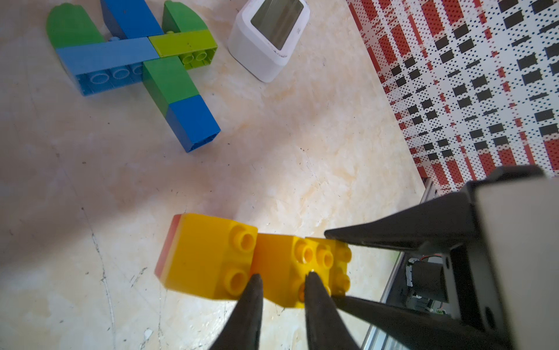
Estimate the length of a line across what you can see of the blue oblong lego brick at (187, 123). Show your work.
Real size ≈ 4.1 cm
Opposite edges: (173, 132), (209, 111)
Apparent size = √((209 − 173)² + (132 − 111)²) = 42 px
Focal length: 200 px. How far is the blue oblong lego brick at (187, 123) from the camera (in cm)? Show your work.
Distance = focal length × real size ÷ apparent size = 200 × 4.1 ÷ 42 = 19.5 cm
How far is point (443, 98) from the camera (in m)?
0.479
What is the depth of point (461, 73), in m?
0.439
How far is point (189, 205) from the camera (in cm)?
20.0
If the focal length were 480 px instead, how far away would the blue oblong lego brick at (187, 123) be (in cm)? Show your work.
Distance = focal length × real size ÷ apparent size = 480 × 4.1 ÷ 42 = 46.9 cm
